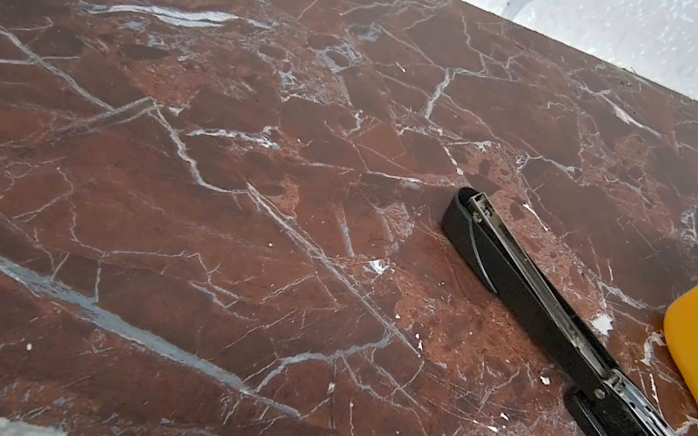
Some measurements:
how far away is pixel x=358, y=64 from pixel x=36, y=258
Give it in millimeters. Answer in a sentence.
=> I get 269 mm.
Tell me how far it is between pixel x=223, y=372 and the black stapler @ x=548, y=322. Give it in millimeters. Tell me briefly.
=> Looks like 187 mm.
In this picture, how far from the camera is pixel x=286, y=422 in millimeters? Tell me briefly.
=> Roughly 198 mm from the viewpoint.
